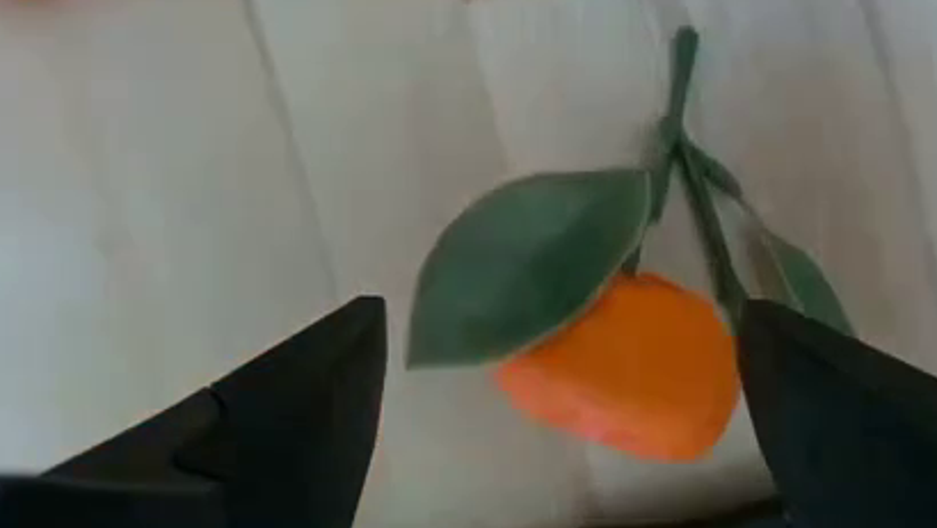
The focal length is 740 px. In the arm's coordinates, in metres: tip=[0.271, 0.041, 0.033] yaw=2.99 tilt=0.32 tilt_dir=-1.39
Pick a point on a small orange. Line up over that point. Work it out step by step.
Small orange: at (627, 380)
Where the gripper would land: (570, 299)
Error right in the picture ≈ 0.009 m
Error up in the picture ≈ -0.015 m
Picture right, in the arm's axes = (cos(yaw), sin(yaw)) = (cos(2.99), sin(2.99)) = (-0.989, 0.151)
Picture up, in the arm's axes = (-sin(yaw), cos(yaw)) = (-0.151, -0.989)
Move = error right * picture right + error up * picture up = 0.009 * (-0.989, 0.151) + (-0.015) * (-0.151, -0.989) = (-0.007, 0.016) m
Goal = tip + move = (0.271, 0.041) + (-0.007, 0.016) = (0.264, 0.057) m
Distance to move = sqrt((-0.007)^2 + 0.016^2) = 0.017 m
Lined up to begin with (within 0.02 m)? 0.017 < 0.02, so yes
